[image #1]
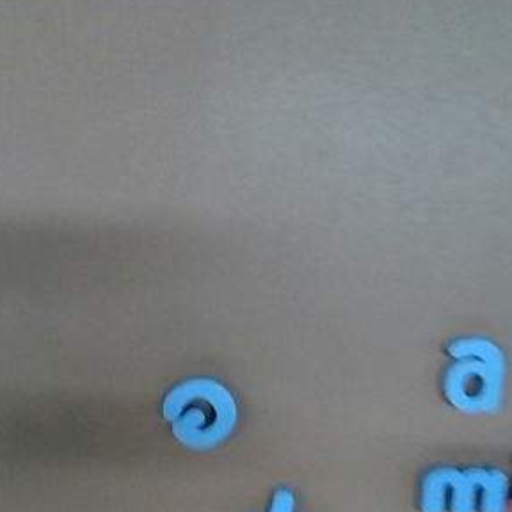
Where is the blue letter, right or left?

right

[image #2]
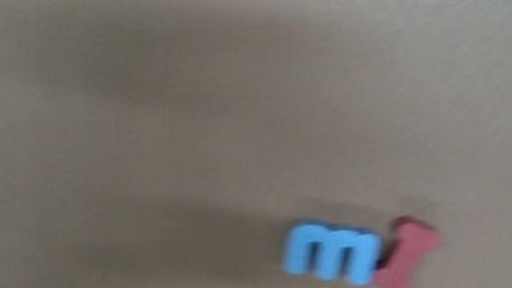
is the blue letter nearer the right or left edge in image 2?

right

